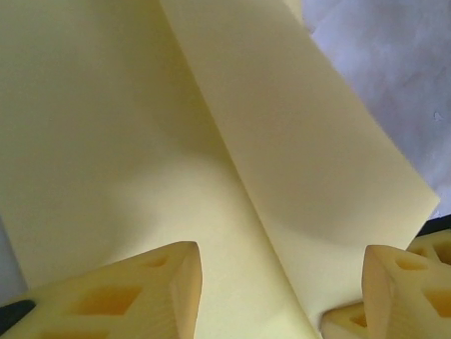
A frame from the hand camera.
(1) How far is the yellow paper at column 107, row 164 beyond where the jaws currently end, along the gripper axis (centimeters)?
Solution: 1.0
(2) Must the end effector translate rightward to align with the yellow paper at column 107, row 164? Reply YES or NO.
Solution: NO
